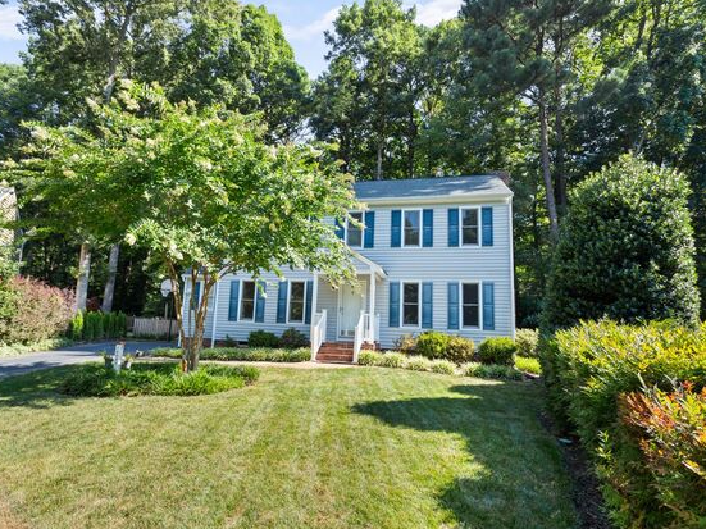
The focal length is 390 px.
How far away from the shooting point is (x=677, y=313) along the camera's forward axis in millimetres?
6511

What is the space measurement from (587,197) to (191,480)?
7.84m

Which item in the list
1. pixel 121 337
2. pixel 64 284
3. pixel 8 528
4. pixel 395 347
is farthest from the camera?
pixel 64 284

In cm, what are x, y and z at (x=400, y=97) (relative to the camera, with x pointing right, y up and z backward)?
(315, 1125, -2651)

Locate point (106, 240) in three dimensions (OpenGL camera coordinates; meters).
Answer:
(-5.21, 0.51, -8.04)

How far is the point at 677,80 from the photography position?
720 inches

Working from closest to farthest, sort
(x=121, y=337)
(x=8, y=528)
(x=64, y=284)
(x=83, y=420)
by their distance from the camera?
(x=8, y=528) → (x=83, y=420) → (x=121, y=337) → (x=64, y=284)

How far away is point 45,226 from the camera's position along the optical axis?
7.52 metres

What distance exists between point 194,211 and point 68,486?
4.35 m

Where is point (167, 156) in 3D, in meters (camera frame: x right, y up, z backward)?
(-3.17, 1.83, -6.52)

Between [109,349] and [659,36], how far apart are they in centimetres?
2835

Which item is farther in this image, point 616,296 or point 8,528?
point 616,296

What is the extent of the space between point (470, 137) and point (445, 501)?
69.7ft

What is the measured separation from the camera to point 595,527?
3390mm

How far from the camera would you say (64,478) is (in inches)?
147

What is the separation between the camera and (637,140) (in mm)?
19795

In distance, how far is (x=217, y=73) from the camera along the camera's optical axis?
22981 mm

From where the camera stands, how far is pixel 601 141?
72.8 feet

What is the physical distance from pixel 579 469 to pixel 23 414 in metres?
7.59

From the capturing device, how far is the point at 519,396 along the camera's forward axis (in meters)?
7.99

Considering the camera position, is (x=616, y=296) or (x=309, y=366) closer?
(x=616, y=296)

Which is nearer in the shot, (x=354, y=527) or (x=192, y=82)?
(x=354, y=527)

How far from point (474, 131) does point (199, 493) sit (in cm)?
2207
